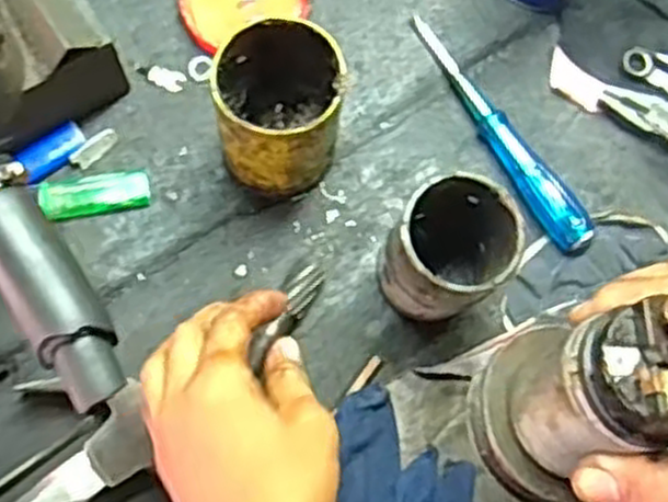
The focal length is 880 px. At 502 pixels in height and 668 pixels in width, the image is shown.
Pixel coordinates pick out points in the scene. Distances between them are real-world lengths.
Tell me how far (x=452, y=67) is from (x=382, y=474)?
27.9cm

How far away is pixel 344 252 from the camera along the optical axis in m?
0.585

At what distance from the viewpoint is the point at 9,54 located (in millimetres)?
418

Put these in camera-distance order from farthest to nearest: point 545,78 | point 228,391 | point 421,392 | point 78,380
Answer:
point 545,78 → point 421,392 → point 228,391 → point 78,380

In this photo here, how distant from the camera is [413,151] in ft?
1.989

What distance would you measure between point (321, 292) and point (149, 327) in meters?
0.114

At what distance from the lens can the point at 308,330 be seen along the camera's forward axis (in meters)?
0.572

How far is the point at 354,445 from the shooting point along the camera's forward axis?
54.2 cm

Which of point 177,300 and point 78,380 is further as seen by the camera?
point 177,300

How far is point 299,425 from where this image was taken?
0.425 meters

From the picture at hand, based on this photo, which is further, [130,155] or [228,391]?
[130,155]

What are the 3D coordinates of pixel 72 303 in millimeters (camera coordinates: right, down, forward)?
(-96, 19, 325)

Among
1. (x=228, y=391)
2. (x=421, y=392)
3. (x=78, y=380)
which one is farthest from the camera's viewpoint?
(x=421, y=392)

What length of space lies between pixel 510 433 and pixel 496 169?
27.6 cm

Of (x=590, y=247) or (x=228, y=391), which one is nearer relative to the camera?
(x=228, y=391)

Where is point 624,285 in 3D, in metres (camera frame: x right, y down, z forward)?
(0.111, 0.013, 0.337)

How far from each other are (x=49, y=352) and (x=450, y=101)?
37.8 centimetres

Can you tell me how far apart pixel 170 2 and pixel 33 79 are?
13.8cm

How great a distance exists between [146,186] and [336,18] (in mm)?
186

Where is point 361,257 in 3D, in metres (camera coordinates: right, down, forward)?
(0.018, 0.003, 0.584)

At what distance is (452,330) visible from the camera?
22.84 inches

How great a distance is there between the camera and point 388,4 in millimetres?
635

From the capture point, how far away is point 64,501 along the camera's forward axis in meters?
0.519
